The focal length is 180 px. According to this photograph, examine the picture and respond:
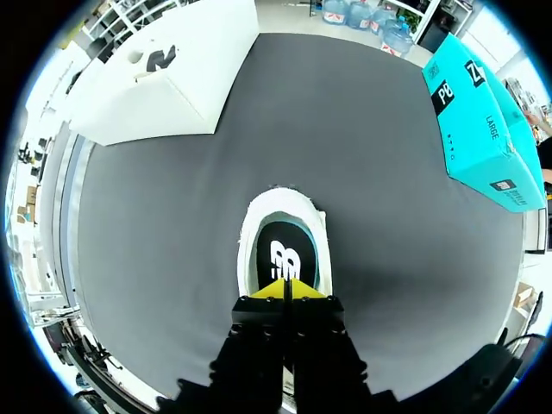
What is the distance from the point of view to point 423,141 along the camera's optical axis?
230 millimetres

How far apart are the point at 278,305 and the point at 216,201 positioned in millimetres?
190

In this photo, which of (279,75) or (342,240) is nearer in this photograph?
(342,240)

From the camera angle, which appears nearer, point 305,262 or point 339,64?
point 305,262

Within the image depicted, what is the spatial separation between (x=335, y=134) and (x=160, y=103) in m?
0.24

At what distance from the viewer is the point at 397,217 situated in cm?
22.2

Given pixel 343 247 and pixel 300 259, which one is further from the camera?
pixel 343 247

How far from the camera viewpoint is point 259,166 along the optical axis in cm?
23.3

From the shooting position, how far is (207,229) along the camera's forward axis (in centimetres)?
22.8

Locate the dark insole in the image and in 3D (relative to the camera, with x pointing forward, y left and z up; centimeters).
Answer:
[285,260], at (15.3, 0.3, -4.1)

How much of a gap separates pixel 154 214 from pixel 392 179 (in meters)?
0.37

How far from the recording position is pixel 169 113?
17.4cm

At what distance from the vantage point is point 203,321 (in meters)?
0.22

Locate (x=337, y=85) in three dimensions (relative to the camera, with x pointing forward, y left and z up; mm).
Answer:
(242, -81, 212)

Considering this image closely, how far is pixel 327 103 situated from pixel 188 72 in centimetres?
20.1

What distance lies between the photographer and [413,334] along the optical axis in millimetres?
204

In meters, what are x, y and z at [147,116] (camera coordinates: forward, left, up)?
(0.172, 0.203, 0.137)

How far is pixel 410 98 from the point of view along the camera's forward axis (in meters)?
0.24
